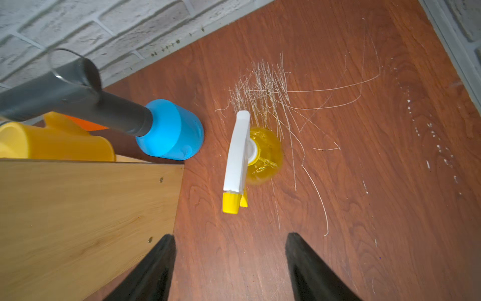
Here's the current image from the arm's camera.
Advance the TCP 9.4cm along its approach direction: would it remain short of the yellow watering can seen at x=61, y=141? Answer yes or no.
Yes
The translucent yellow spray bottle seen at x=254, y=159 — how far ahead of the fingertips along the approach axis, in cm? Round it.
The translucent yellow spray bottle seen at x=254, y=159 lies ahead of the gripper tips, along the gripper axis, by 10cm.
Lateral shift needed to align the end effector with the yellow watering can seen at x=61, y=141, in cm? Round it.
With respect to the gripper tips, the lateral displacement of the yellow watering can seen at x=61, y=141 is 26cm to the left.
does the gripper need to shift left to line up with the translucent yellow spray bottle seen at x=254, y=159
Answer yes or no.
No
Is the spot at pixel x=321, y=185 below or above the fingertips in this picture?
The spot at pixel x=321, y=185 appears above the fingertips in the picture.
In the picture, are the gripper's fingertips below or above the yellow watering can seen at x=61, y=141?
In the picture, the gripper's fingertips are below the yellow watering can seen at x=61, y=141.
